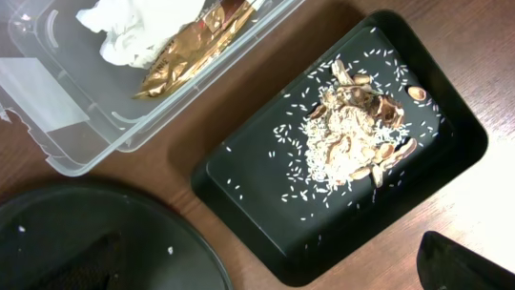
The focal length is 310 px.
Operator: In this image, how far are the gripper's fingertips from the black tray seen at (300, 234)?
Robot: 12.0 inches
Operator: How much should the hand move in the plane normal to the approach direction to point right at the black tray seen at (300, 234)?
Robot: 1.5 inches to the right, 7.9 inches down
